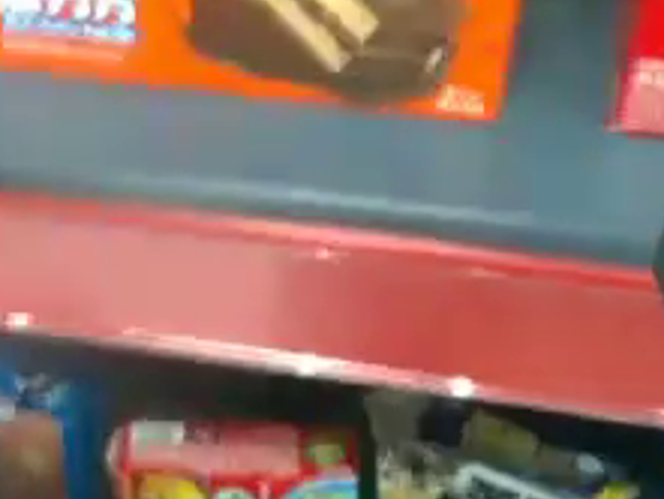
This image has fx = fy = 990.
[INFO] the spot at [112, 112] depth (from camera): 12.2 in
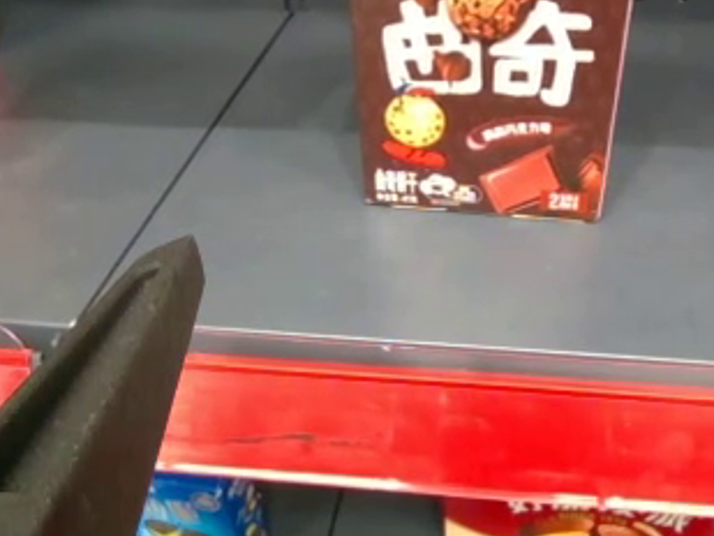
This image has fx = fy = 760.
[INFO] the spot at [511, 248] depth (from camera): 11.1 in
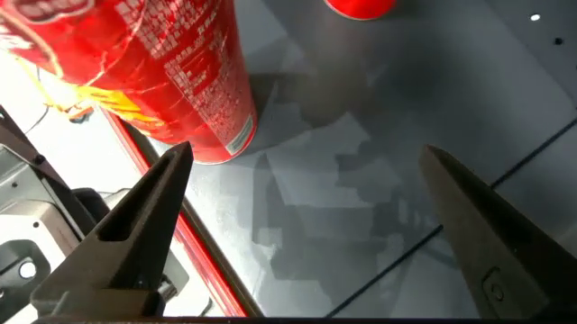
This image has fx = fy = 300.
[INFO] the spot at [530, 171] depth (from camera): 9.5 in
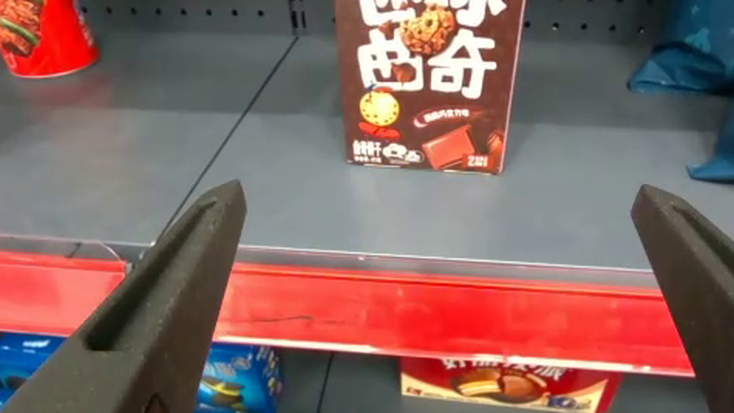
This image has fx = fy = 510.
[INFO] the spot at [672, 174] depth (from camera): 11.6 in
